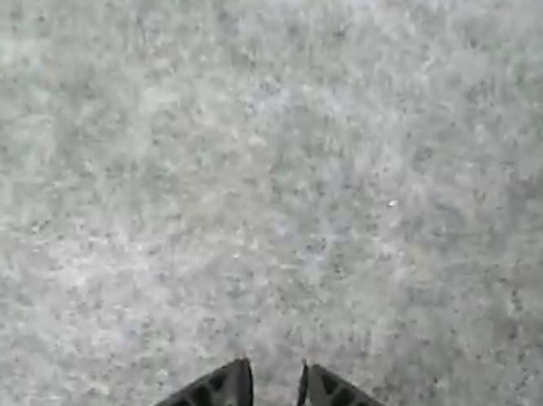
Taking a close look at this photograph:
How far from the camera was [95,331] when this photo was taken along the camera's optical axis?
13.4 centimetres

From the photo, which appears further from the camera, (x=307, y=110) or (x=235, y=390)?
(x=307, y=110)

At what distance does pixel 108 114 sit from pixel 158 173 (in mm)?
14

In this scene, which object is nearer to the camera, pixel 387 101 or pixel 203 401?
pixel 203 401

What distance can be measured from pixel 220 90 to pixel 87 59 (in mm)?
25

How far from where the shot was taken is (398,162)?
143 mm

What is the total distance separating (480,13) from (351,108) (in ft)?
0.11

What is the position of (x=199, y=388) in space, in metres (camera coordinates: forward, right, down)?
(0.114, -0.011, 0.029)

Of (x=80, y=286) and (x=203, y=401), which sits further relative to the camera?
(x=80, y=286)

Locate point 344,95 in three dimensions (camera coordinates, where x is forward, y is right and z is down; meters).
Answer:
(0.145, 0.014, -0.021)

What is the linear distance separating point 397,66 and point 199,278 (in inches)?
2.22

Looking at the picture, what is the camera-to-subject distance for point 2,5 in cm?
14.4

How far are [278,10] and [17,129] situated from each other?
2.12 inches

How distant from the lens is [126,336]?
0.441 feet

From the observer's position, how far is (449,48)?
14.7 centimetres

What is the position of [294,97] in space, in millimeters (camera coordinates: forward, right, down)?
(144, 4, -20)

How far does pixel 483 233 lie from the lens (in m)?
0.14

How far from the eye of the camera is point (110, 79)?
14.2 centimetres

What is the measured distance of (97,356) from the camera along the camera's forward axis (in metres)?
0.13

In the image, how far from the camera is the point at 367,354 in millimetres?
136
